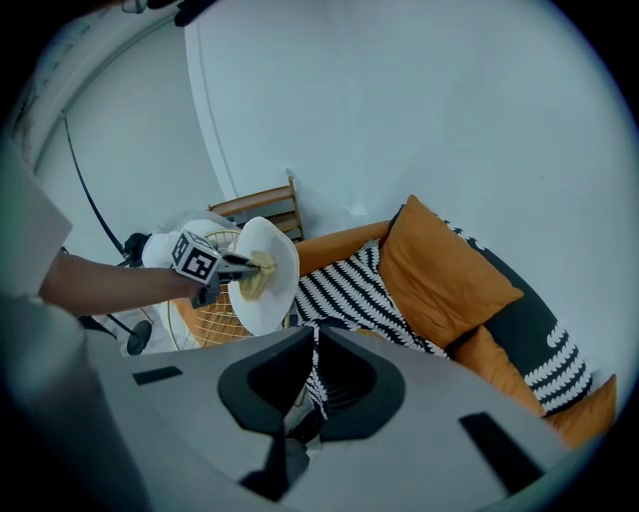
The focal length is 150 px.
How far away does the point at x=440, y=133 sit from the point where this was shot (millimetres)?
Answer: Looks like 383 mm.
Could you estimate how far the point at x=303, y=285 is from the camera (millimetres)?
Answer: It's roughly 693 mm from the lens.
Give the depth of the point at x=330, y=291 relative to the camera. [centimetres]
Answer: The camera is 64.0 cm from the point at x=330, y=291.
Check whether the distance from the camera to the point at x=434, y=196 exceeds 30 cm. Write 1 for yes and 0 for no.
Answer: 1
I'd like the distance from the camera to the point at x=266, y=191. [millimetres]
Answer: It's 1073 mm away.
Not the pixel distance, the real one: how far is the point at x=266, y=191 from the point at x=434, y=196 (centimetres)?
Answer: About 107.9 cm apart.
